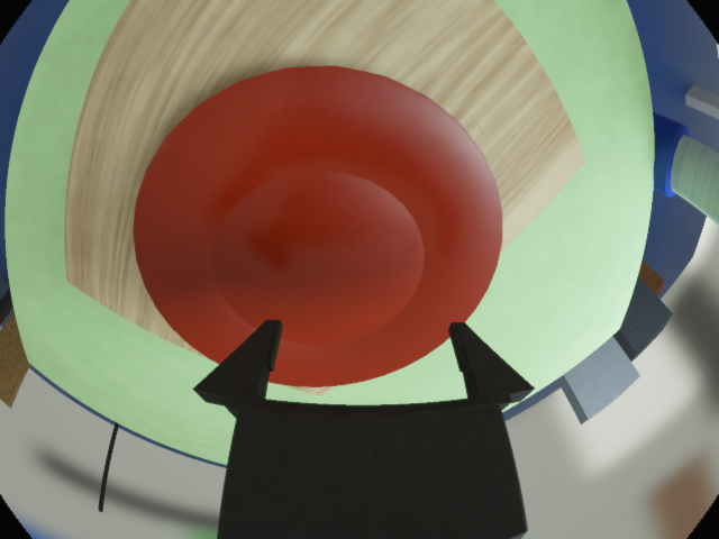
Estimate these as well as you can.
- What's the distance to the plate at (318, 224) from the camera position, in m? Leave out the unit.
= 0.135
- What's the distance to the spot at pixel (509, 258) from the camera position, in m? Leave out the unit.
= 0.176
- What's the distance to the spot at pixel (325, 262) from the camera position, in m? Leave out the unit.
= 0.150
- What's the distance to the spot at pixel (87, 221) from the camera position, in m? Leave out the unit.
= 0.106
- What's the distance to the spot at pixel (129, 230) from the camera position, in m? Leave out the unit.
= 0.118
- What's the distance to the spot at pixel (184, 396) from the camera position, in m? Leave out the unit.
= 0.241
